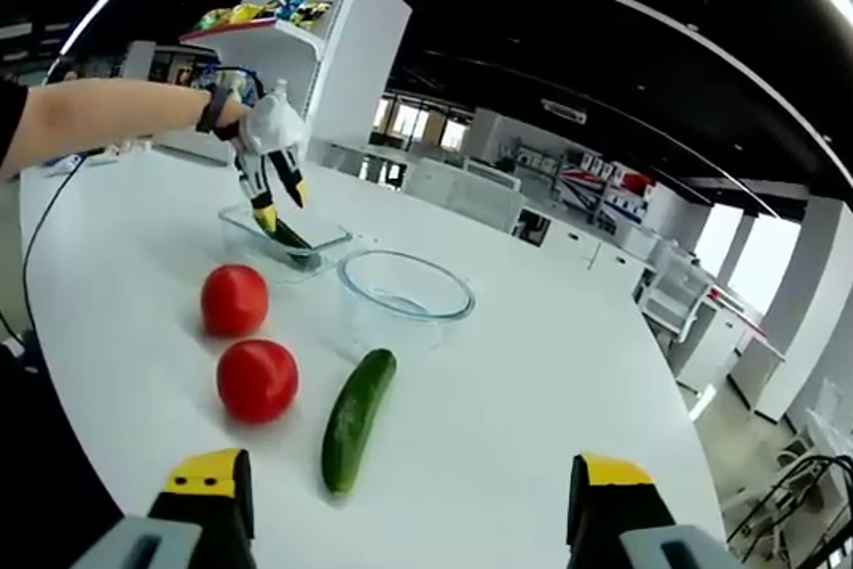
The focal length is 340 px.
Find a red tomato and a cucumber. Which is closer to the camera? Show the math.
Red tomato: at (255, 378), depth ≈ 21.7 cm
Cucumber: at (357, 402), depth ≈ 25.2 cm
Depths: 21.7 < 25.2
Closer: red tomato
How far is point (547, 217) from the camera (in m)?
2.226
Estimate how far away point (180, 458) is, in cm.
17.8
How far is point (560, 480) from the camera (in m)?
0.259
